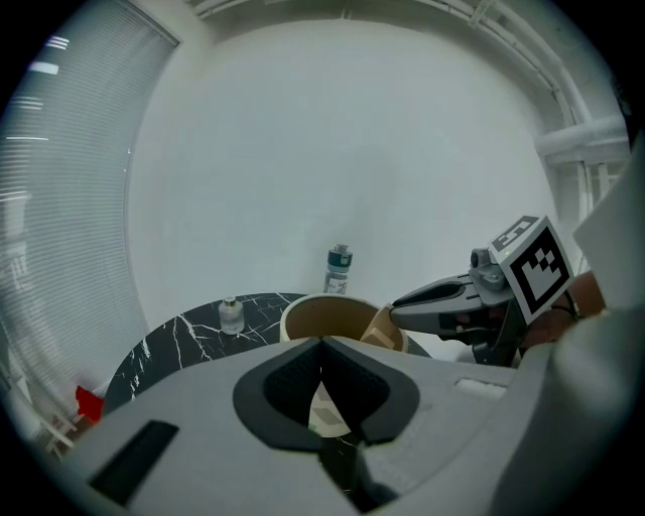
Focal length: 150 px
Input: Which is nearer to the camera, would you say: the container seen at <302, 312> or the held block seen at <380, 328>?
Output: held block
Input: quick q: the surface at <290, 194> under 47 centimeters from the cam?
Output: nope
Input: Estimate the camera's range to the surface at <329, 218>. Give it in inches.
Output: 26.9
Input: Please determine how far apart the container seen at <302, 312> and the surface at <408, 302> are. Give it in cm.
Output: 17.1
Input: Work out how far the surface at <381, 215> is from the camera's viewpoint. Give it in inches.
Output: 25.9
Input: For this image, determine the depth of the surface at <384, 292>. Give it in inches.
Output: 28.6
